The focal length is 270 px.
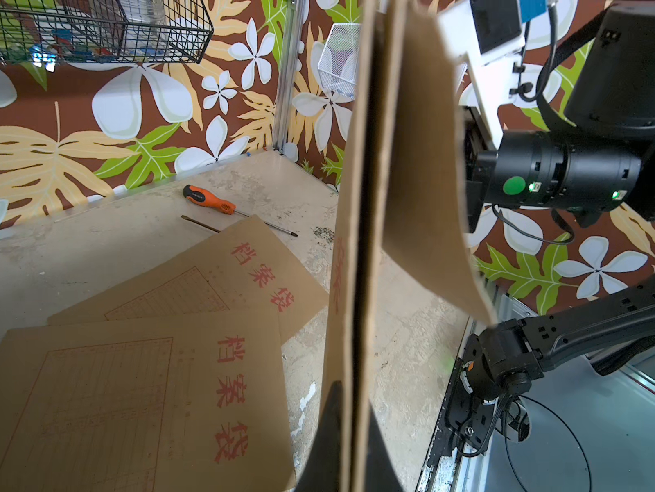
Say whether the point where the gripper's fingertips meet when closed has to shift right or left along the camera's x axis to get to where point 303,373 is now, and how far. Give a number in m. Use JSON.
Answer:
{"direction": "left", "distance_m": 0.044}

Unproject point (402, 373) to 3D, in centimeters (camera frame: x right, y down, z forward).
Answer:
(13.4, 20.9, 47.6)

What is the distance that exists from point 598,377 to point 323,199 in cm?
75.7

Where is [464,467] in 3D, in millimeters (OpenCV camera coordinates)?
(206, 308, 398)

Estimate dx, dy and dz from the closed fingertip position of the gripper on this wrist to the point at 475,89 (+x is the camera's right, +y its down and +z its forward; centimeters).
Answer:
(9.2, -14.8, 8.1)

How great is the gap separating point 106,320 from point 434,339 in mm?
549

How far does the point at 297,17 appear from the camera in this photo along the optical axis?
0.706m

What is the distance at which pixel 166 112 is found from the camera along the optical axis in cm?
61.2

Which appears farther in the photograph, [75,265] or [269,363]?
[75,265]

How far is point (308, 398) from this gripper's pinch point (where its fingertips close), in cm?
36.1

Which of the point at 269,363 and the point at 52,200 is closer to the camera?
the point at 269,363

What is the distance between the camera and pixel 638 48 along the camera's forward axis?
13.9cm

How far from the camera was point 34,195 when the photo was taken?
0.520 m

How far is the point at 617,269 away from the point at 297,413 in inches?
26.38

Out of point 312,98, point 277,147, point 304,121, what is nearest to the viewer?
point 312,98

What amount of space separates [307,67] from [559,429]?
0.957 m

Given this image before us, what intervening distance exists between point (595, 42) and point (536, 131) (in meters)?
0.056

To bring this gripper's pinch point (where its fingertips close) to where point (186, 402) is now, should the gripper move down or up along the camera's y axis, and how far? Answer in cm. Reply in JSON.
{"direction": "down", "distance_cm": 13.9}

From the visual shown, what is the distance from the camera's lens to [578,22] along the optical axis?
1.332 feet

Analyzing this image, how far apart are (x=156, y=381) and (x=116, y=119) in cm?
45.7

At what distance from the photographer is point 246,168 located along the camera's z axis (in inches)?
30.44

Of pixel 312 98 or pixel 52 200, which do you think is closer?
pixel 52 200

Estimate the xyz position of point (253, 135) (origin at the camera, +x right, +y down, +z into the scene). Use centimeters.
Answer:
(-21.7, -31.2, 84.5)

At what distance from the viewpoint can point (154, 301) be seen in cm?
45.9

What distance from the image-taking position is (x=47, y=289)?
44.0cm

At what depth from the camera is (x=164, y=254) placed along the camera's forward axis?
52.5cm

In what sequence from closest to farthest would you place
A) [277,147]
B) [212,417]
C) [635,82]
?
[635,82], [212,417], [277,147]
